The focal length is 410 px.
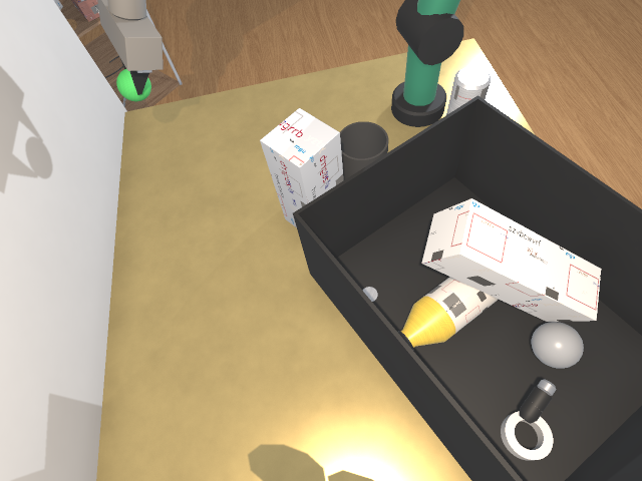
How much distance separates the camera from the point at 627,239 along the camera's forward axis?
47.0cm

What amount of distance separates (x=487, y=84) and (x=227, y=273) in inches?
19.21

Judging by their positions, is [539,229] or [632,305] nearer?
[632,305]

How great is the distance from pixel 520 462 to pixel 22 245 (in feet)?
2.082

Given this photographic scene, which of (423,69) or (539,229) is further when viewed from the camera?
(423,69)

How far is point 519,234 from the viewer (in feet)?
1.509

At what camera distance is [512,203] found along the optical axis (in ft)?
1.978

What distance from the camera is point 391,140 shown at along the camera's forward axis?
0.744 metres

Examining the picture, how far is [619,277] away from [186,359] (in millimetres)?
584

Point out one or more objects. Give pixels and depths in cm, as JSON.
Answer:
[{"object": "bottle", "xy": [443, 313], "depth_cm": 51.2}, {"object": "ball", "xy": [130, 88], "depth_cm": 53.7}, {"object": "box", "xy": [512, 264], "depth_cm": 44.7}, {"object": "plug", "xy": [537, 401], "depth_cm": 46.9}]

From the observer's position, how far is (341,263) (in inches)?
24.74

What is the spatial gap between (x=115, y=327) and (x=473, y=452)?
51.4 cm

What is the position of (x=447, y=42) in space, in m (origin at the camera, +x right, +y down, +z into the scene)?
(0.192, -0.300, 0.617)

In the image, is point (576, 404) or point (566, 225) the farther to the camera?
point (566, 225)

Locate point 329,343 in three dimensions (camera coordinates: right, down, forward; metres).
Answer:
(0.012, 0.144, 0.572)

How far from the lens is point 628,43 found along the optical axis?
1.720 m

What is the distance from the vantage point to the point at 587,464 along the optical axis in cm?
45.7

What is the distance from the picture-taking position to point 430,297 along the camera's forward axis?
531 mm
